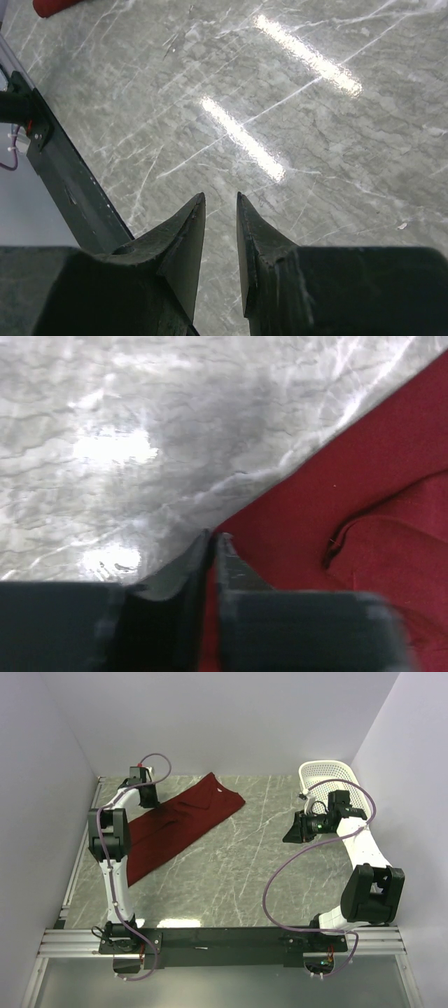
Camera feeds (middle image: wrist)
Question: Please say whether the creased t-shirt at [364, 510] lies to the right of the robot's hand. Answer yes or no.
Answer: yes

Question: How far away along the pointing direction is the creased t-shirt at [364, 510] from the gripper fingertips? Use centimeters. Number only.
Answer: 1.8

